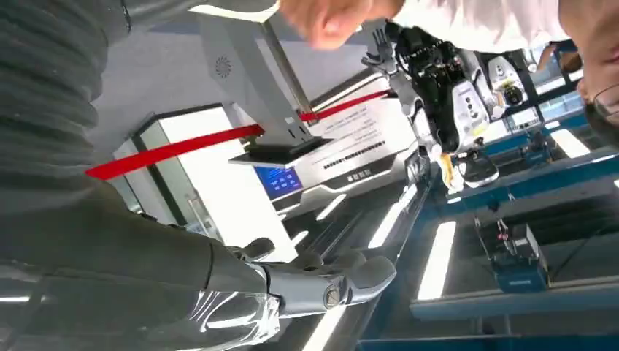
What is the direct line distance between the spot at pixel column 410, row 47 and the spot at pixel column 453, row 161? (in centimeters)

Straight line: 76.8 centimeters.

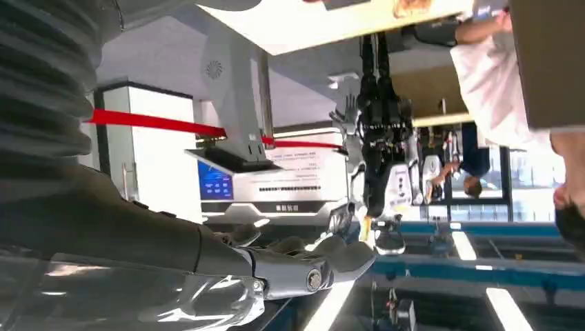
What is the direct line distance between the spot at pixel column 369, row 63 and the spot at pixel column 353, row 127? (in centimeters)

Straight line: 48.1 centimeters.

